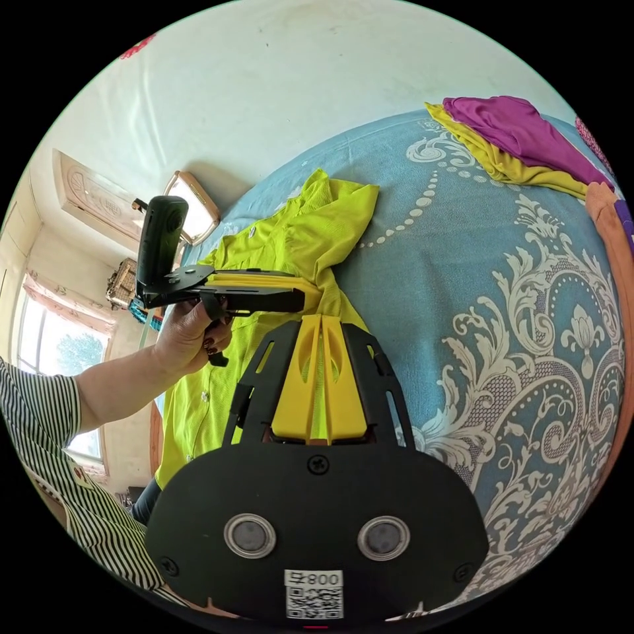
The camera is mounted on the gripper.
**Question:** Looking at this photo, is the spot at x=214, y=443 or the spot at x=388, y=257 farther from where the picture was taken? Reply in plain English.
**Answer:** Ranking the spot at x=214, y=443 and the spot at x=388, y=257 by depth, the farther comes out as the spot at x=214, y=443.

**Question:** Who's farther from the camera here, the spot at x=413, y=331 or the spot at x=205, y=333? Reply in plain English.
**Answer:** Given the spot at x=413, y=331 and the spot at x=205, y=333, the farther one from the lens is the spot at x=205, y=333.

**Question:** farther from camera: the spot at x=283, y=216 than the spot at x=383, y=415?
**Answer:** yes

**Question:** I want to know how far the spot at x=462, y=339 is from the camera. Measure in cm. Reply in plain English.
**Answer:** The spot at x=462, y=339 is at a depth of 10.4 centimeters.

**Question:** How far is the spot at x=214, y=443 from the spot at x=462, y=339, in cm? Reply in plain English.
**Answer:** The distance separating the spot at x=214, y=443 and the spot at x=462, y=339 is roughly 31.0 centimeters.

